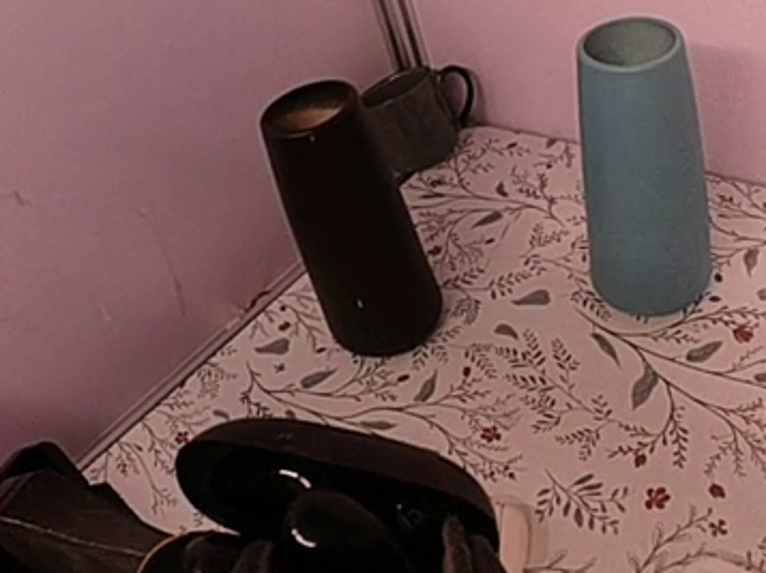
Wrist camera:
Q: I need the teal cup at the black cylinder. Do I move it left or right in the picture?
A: left
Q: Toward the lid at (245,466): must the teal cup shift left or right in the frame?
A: left
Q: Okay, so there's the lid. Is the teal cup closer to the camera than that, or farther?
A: farther
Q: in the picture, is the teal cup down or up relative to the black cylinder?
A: up
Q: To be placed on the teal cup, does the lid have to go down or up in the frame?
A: up
